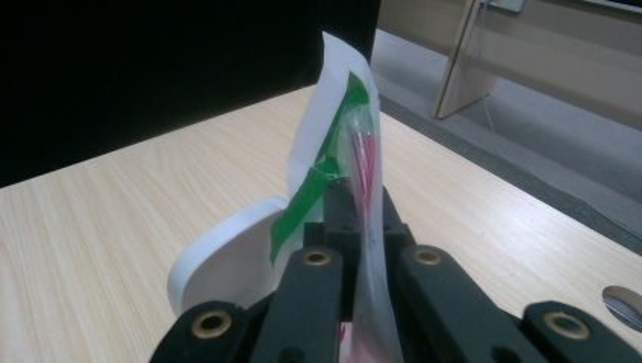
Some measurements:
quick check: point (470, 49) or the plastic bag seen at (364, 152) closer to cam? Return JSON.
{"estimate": "plastic bag seen at (364, 152)"}

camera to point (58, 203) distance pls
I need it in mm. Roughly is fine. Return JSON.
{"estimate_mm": 379}

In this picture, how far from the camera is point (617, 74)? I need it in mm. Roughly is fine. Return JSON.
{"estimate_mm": 1230}

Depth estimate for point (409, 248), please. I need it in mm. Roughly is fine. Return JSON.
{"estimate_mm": 73}

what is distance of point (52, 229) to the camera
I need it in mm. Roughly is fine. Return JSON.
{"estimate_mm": 353}

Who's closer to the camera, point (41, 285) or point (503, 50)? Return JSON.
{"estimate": "point (41, 285)"}

